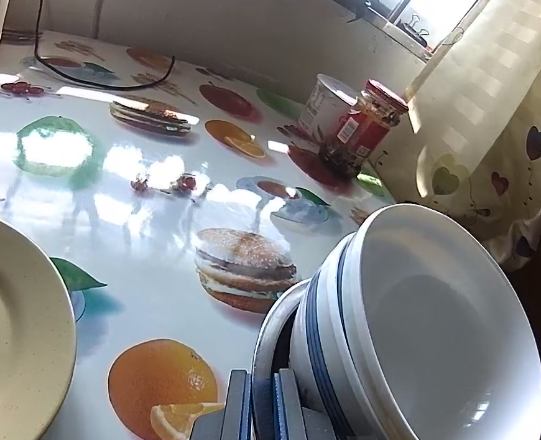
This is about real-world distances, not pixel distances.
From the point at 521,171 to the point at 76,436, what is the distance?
792mm

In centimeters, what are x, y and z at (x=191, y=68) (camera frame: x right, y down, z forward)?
(-12.1, -24.3, 56.2)

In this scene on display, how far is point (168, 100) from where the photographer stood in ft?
1.44

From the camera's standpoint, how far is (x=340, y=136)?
495 millimetres

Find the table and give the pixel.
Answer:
[112,184]

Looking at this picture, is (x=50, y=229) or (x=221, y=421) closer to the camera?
(x=221, y=421)

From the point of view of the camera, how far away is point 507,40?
51.6 cm

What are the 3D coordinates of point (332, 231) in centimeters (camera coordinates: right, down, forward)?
(6.5, 1.1, 39.9)

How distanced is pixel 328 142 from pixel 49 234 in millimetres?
385

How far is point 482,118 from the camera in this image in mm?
569

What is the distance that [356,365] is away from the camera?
9.0 cm

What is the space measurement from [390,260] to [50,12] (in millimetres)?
600

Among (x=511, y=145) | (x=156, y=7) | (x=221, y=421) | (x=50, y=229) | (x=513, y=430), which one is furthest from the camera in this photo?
(x=511, y=145)

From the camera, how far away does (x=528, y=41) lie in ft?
1.59

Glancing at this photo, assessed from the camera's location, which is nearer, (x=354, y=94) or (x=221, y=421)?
(x=221, y=421)

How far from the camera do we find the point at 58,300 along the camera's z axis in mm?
162

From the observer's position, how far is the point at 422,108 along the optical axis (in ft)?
2.07

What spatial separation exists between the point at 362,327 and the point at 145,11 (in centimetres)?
59.4
